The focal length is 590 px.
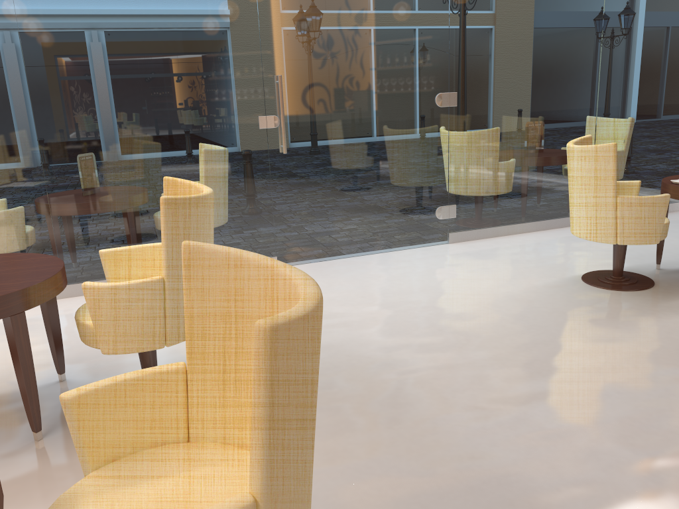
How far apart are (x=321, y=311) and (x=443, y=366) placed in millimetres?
2008

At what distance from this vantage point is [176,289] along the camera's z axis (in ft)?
8.29

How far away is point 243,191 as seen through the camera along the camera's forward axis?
15.4ft

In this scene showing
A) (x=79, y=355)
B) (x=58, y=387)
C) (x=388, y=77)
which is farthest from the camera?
(x=388, y=77)

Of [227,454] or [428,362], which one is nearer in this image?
[227,454]

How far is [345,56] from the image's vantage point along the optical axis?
473 cm

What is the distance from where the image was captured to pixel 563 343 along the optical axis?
128 inches

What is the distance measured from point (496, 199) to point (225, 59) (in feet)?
9.08

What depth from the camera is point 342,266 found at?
16.1 ft

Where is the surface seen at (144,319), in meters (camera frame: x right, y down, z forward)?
(-0.82, 0.28, 2.49)

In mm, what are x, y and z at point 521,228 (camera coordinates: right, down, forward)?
(1768, -248, 5712)

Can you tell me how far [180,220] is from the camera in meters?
2.45

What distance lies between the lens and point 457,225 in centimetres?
546

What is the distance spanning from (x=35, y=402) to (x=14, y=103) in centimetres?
244

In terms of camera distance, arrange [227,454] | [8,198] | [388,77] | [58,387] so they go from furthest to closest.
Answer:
1. [388,77]
2. [8,198]
3. [58,387]
4. [227,454]

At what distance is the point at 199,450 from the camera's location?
160 centimetres

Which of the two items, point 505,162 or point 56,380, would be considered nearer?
point 56,380

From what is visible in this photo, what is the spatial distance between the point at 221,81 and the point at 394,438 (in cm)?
310

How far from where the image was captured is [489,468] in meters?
2.21

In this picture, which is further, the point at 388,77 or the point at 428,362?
the point at 388,77

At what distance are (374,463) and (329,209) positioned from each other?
2.97 metres

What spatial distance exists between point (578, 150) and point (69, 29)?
3535mm

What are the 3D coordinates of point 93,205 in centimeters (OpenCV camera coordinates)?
(-182, -36, 434)
